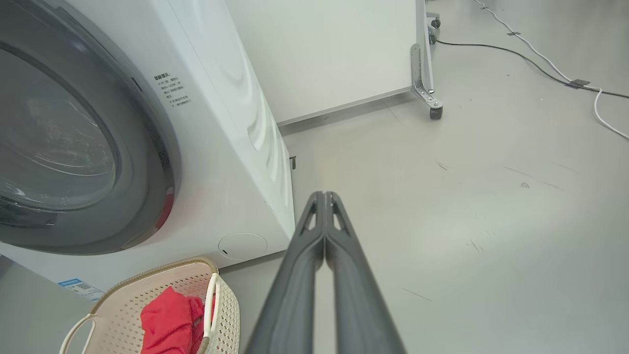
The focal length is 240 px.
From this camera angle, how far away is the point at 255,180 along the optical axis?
0.435 m

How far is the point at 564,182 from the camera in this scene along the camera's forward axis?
54.2 cm

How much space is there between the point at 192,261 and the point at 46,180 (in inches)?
11.79

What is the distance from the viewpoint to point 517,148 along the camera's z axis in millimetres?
657

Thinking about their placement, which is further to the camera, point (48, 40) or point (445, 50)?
point (445, 50)

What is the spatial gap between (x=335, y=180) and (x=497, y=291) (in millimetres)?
468

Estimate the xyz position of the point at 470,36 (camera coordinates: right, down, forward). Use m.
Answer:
(0.905, -0.802, 1.363)

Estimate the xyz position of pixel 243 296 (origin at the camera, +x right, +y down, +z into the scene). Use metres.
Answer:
(-0.159, 0.274, 0.546)

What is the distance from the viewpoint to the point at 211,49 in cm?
39.3

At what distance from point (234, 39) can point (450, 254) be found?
26.56 inches

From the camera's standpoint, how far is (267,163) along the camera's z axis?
0.546 metres

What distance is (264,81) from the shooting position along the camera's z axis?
87.8 centimetres

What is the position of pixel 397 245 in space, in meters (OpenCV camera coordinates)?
(0.189, 0.155, 0.542)

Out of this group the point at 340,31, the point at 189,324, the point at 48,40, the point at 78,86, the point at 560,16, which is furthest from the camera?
the point at 560,16

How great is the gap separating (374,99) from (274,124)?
0.452 m

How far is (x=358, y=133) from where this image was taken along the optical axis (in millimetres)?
925

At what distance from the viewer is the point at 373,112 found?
1.010 metres

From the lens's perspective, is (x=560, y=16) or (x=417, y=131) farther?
(x=560, y=16)

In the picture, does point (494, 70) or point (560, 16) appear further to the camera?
point (560, 16)

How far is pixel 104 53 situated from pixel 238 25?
23.19 inches

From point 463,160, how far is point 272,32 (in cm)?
70.4

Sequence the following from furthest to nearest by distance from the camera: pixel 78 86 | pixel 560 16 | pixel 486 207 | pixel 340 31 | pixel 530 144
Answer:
pixel 560 16 > pixel 340 31 > pixel 530 144 > pixel 486 207 > pixel 78 86

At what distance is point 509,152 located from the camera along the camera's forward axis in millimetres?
657
